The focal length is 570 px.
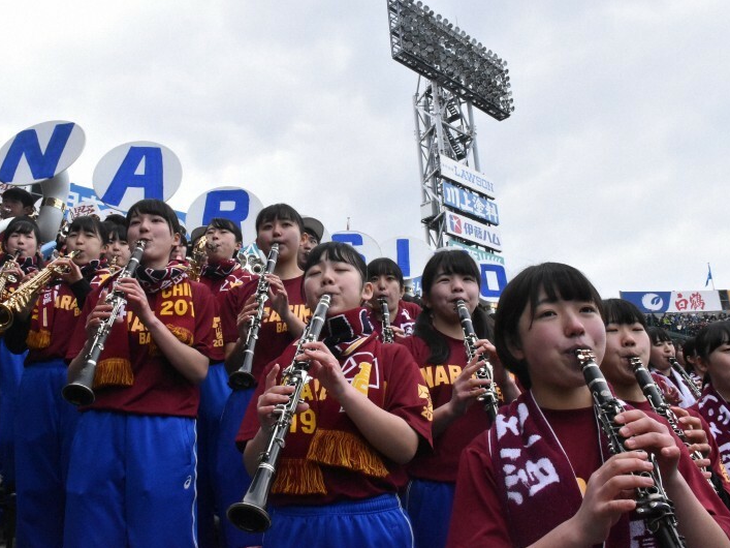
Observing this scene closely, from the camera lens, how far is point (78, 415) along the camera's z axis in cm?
367

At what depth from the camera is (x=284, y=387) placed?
7.16 feet

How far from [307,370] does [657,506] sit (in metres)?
1.36

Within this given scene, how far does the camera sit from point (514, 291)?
196 cm

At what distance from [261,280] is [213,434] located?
1289 millimetres

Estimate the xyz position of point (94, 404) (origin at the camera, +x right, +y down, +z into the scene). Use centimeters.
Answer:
(-145, 70, 304)

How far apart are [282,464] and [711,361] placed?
3.07 m

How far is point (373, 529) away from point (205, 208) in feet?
18.9

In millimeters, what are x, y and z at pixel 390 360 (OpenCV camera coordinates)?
(117, 392, 2605)

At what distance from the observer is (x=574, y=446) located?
5.55ft

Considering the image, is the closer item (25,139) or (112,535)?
(112,535)

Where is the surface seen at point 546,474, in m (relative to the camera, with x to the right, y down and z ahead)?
(0.50, 0.55, 1.59)

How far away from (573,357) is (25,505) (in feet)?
11.2

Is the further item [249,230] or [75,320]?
[249,230]

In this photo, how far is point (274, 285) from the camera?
11.5 ft

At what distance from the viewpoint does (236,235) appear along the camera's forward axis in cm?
536

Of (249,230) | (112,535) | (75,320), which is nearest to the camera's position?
(112,535)

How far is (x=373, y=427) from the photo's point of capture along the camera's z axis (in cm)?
222

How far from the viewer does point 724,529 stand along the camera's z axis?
1.56m

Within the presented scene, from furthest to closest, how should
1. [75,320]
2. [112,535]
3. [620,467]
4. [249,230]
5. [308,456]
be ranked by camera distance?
1. [249,230]
2. [75,320]
3. [112,535]
4. [308,456]
5. [620,467]

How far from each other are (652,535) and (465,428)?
1.46m

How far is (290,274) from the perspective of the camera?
4.22 m
